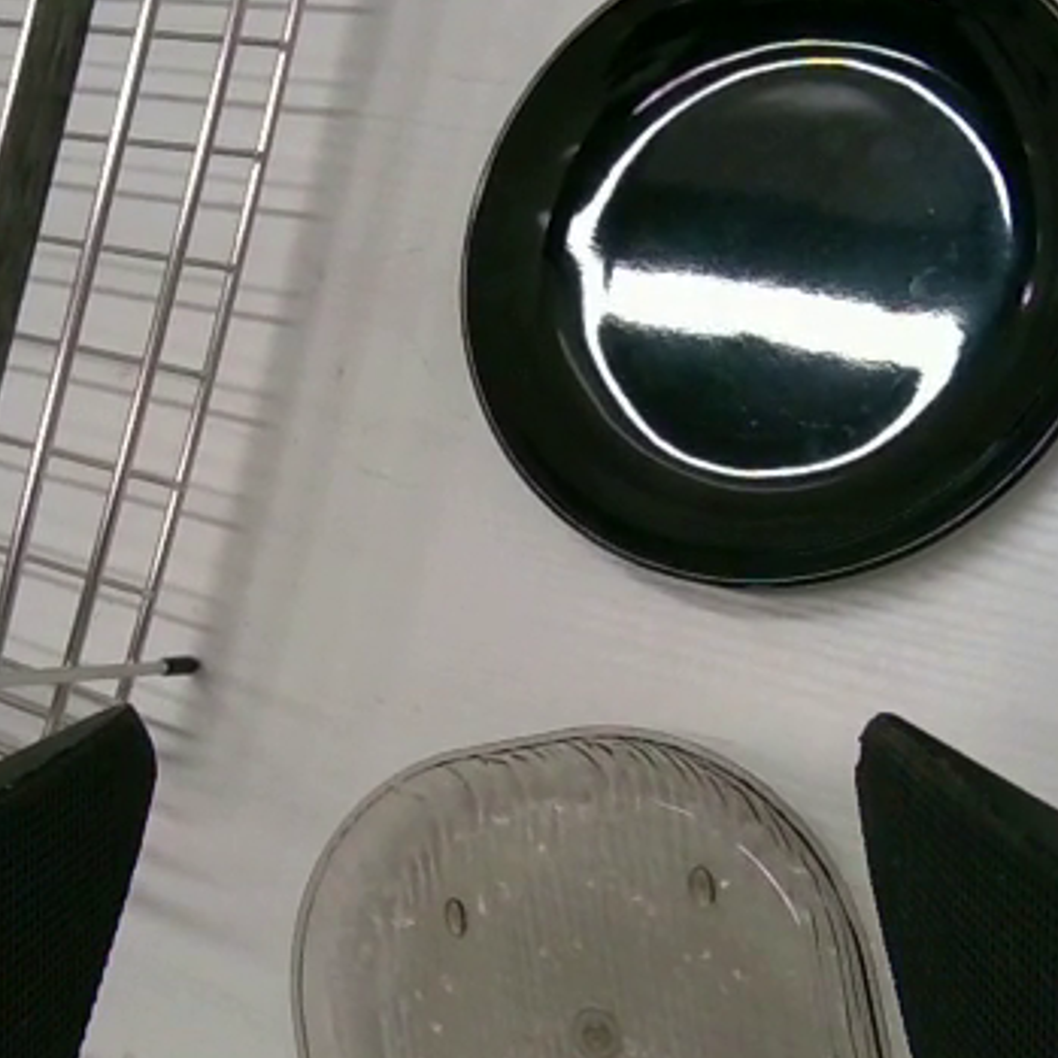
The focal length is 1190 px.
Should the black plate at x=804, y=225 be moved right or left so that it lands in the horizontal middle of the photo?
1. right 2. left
2
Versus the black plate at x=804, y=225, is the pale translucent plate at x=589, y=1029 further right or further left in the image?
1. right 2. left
2
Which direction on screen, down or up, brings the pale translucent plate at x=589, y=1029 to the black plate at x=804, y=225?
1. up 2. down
1
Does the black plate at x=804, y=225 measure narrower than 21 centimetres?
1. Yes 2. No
1
